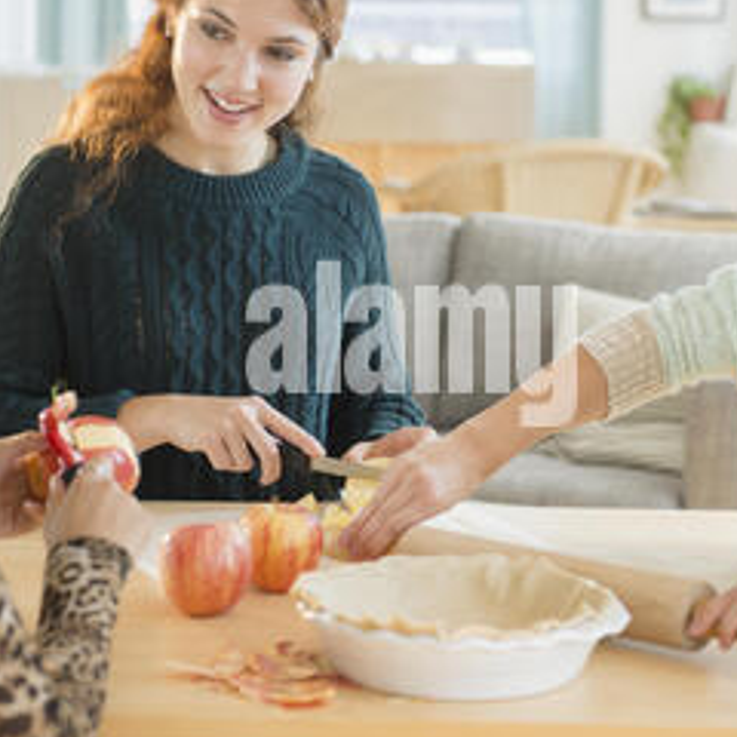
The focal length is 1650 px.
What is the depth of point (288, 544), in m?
1.474
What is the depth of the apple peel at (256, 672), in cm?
126.2
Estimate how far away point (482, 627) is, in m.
1.241
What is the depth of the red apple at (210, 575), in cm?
139.1
